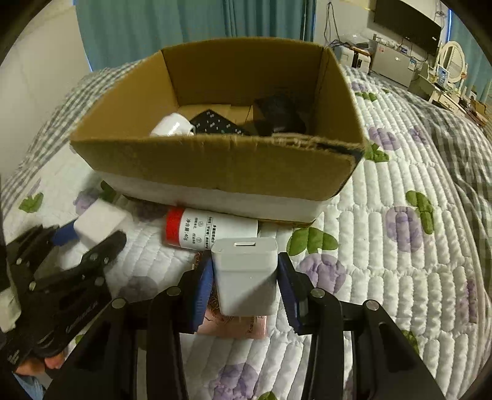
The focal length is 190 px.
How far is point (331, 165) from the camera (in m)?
0.09
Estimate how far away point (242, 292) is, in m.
0.11
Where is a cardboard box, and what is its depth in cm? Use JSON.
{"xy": [282, 177], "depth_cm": 10.0}
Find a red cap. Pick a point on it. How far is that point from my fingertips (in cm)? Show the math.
Where the fingertips would meet: at (246, 259), depth ≈ 12.9 cm
Red cap: at (173, 218), depth ≈ 14.9 cm
Forward = object depth - fingertip depth = 14.9 - 12.9 = 2.0 cm
Right of the fingertips ≈ -6.1 cm
Down from the fingertips ≈ -2.7 cm
Distance = √(forward² + right² + down²) = √(2.0² + (-6.1)² + (-2.7)²) = 7.0 cm
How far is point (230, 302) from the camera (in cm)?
11.5
